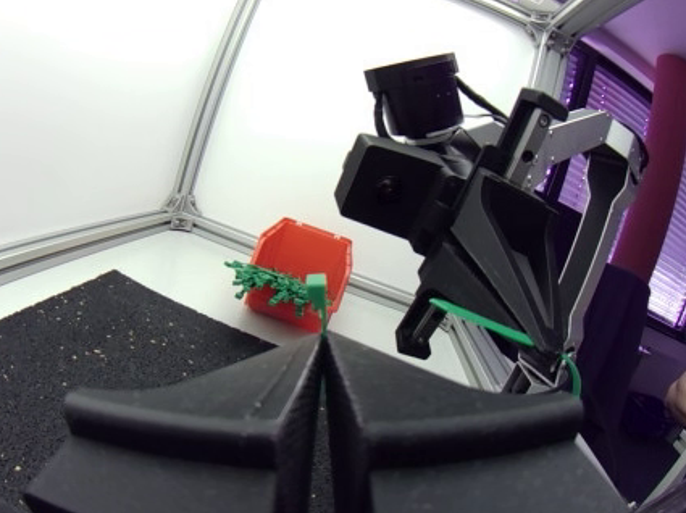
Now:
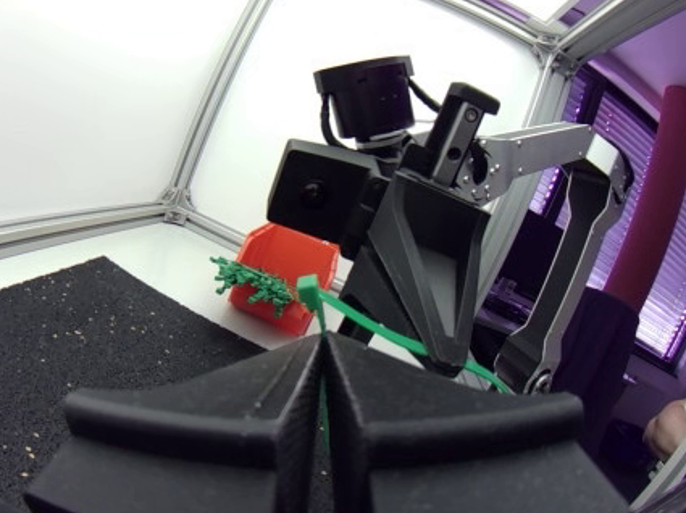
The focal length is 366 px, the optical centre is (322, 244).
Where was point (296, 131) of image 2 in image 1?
[296, 127]
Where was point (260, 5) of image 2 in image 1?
[250, 3]
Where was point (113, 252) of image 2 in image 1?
[123, 265]
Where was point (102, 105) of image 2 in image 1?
[99, 117]
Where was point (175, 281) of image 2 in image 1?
[189, 289]
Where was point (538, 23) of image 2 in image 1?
[530, 2]
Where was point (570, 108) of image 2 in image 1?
[566, 85]
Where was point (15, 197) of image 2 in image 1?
[18, 218]
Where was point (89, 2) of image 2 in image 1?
[78, 12]
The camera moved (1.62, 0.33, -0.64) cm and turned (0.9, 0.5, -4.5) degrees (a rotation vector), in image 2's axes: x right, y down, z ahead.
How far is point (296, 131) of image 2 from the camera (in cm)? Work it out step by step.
Same point in image 1: (296, 127)
Lens distortion: small
Corrected for the turn = (296, 127) rotated by (-0.9, -0.5, 4.5) degrees = (302, 131)
Shift in x = 302 - 296 = 6 px, too small to triangulate
Estimated depth ≈ 80.9 cm
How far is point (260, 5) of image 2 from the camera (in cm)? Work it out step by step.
Same point in image 1: (250, 3)
Lens distortion: too large to triangulate
Estimated depth ≈ 74.3 cm
